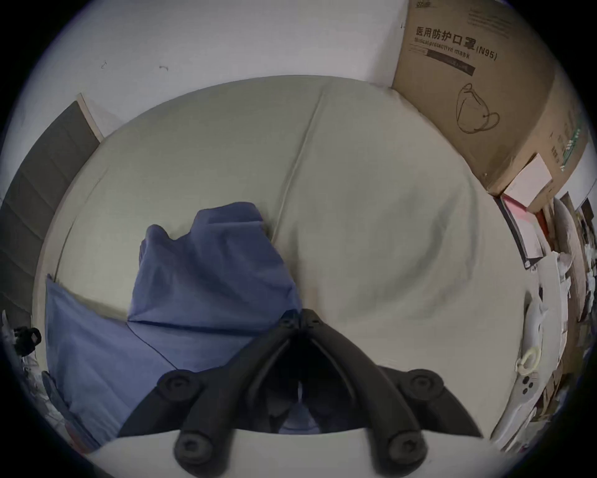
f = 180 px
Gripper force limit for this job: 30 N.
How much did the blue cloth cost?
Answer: I can't tell the cloth's price from the photo.
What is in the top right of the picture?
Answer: It is a brown cardboard box with printing on it.
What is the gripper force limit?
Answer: The gripper force limit is 30 N.
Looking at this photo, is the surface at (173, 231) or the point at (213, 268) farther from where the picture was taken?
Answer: The surface at (173, 231)
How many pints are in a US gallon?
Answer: There are 8 pints in a US gallon.
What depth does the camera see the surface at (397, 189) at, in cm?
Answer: Approx. 17.9cm
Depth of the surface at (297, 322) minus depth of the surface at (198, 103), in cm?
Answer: Approx. -25.1cm
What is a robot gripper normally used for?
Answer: Grasping and moving objects
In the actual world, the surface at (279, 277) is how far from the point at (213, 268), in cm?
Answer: Approx. 4.8cm
